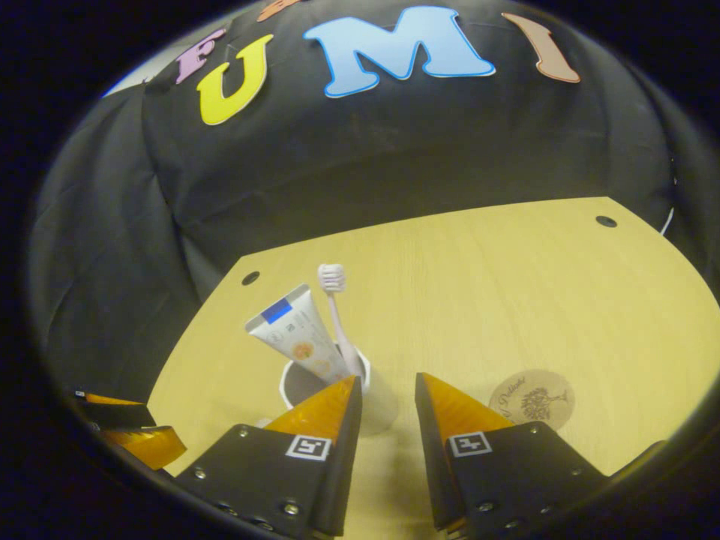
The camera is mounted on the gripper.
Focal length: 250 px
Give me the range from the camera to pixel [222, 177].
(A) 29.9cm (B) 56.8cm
(B)
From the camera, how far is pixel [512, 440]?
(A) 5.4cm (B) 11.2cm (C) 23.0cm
(A)
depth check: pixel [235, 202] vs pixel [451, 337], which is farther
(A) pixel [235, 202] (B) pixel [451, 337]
(A)
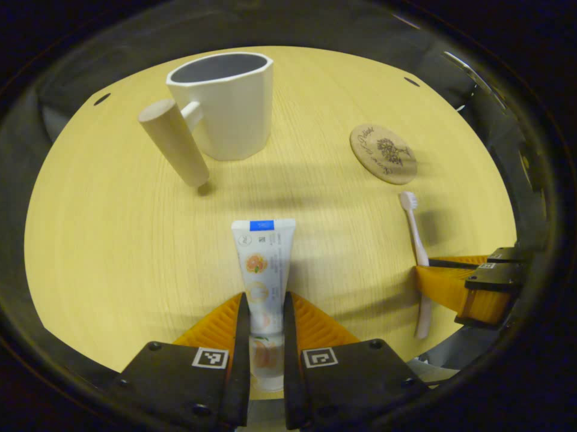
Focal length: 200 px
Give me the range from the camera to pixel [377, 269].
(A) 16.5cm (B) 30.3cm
(A)
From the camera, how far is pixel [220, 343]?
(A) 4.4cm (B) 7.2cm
(B)
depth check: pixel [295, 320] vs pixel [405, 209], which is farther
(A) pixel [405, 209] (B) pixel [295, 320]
(A)
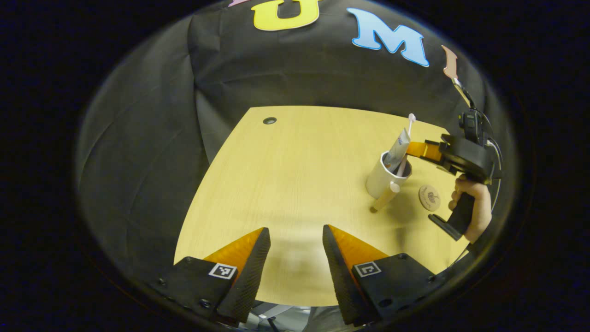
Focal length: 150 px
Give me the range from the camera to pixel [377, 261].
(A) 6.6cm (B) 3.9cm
(A)
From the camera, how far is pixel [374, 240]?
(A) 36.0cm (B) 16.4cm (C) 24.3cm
(C)
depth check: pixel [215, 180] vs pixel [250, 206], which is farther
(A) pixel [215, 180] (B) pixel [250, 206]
(A)
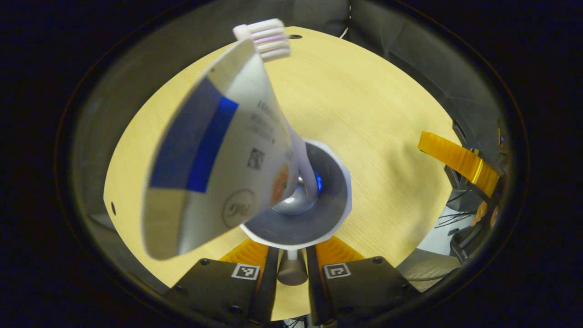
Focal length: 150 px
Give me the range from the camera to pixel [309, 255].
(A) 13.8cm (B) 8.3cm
(B)
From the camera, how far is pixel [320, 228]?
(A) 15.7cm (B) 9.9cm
(B)
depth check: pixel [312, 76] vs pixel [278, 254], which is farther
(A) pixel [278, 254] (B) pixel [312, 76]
(B)
